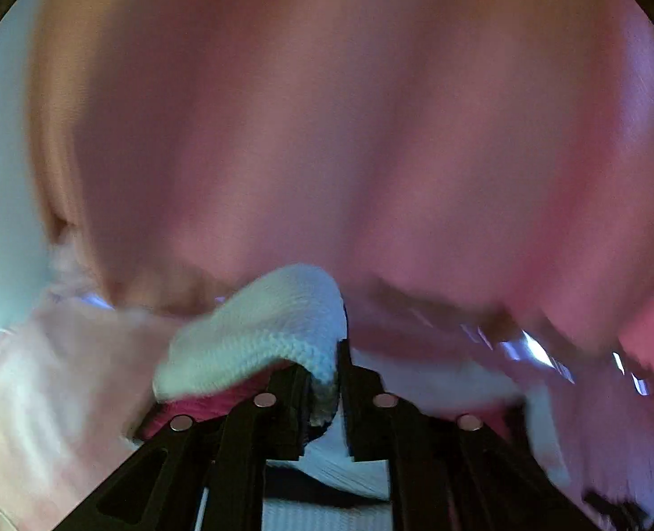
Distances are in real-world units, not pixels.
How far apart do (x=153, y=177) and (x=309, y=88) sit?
17.9 cm

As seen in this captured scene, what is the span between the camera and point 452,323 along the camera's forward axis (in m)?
0.406

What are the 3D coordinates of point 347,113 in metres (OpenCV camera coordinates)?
(0.019, -0.138, 0.223)

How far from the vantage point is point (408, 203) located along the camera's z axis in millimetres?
292

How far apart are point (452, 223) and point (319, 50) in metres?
0.234

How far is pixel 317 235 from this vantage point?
12.09 inches

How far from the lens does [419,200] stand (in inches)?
11.33

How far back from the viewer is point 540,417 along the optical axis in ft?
0.875

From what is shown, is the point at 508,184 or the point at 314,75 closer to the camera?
the point at 314,75

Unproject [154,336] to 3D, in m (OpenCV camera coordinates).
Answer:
(-0.210, 0.085, 0.282)

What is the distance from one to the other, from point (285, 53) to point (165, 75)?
0.107 m

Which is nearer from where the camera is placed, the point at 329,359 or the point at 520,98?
the point at 329,359

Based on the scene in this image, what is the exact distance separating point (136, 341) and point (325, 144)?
0.308 m

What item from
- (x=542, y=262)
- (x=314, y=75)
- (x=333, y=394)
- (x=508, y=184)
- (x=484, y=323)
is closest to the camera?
(x=333, y=394)

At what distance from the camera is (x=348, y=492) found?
7.45 inches

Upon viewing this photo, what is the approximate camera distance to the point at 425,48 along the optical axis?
18.5 centimetres

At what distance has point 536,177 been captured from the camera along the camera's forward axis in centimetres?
24.8

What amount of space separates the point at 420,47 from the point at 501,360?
0.441 meters

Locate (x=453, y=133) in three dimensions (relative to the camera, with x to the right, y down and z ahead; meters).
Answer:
(0.129, -0.136, 0.238)

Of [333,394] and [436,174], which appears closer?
[333,394]

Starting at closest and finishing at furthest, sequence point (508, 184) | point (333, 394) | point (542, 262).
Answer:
point (333, 394) < point (508, 184) < point (542, 262)

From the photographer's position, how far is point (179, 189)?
0.259 meters

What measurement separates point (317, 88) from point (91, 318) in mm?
384
